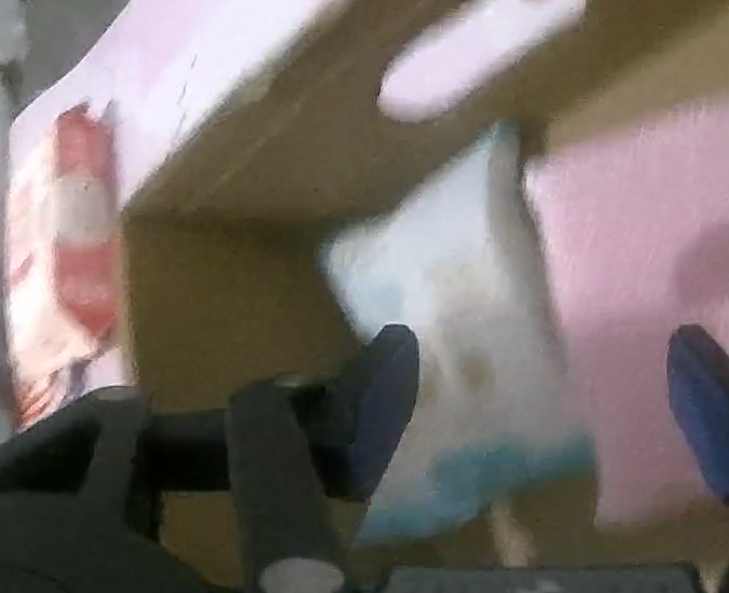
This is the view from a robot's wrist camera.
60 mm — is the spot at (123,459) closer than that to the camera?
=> No.
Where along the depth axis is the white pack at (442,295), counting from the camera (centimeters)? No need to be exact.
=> Roughly 27 cm.
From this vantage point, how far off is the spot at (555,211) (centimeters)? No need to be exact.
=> It's roughly 25 cm from the lens.
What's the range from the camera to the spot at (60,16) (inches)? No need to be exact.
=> Roughly 94 in from the viewpoint.
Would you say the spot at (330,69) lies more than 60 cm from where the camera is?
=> No.
